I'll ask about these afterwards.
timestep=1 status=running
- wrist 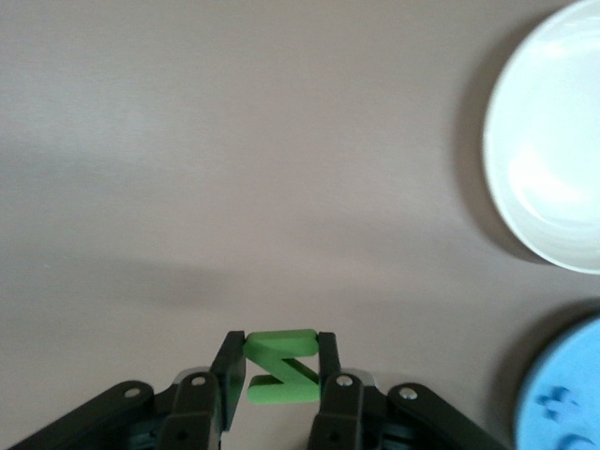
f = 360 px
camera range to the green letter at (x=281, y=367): 149 mm
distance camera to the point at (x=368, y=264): 283 mm
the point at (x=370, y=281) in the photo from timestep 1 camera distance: 285 mm
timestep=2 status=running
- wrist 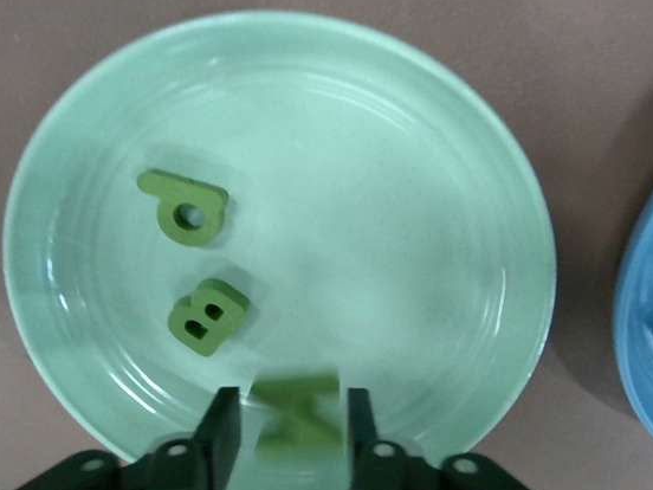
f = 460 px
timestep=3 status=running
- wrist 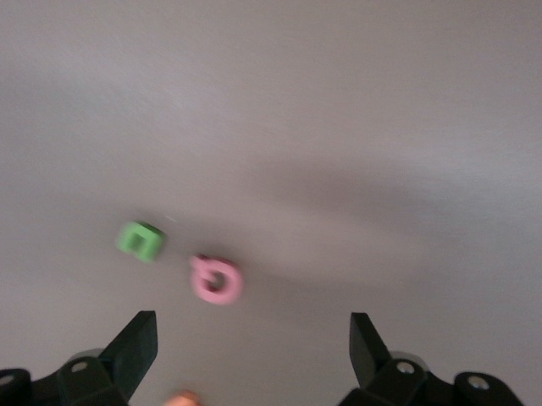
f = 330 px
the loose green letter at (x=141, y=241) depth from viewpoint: 237 mm
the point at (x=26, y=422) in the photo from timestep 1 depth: 279 mm
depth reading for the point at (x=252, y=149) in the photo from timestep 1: 266 mm
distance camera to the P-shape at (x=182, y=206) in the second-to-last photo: 172 mm
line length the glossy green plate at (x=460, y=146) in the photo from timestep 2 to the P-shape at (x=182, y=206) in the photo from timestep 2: 102 mm
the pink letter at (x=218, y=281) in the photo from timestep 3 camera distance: 242 mm
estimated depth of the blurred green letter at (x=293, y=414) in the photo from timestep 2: 172 mm
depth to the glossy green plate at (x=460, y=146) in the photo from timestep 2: 152 mm
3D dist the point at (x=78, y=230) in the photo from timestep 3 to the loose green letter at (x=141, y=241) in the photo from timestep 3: 48 mm
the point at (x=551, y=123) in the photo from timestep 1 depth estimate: 273 mm
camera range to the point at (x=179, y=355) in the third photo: 255 mm
